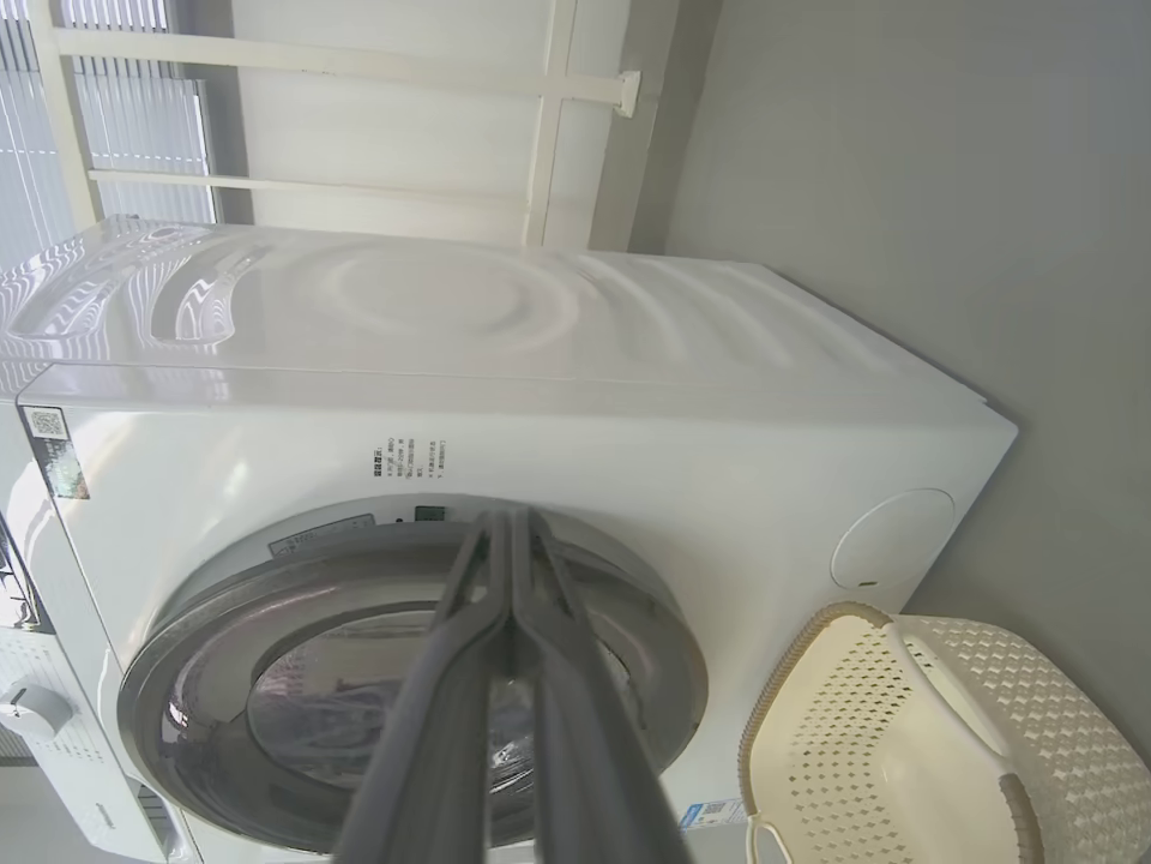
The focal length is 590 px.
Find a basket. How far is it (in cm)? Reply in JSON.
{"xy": [934, 754], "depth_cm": 52.9}
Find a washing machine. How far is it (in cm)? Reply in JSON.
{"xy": [193, 439], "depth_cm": 36.7}
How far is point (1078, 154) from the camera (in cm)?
40.9
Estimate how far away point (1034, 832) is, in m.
0.31
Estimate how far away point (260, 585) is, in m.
0.37
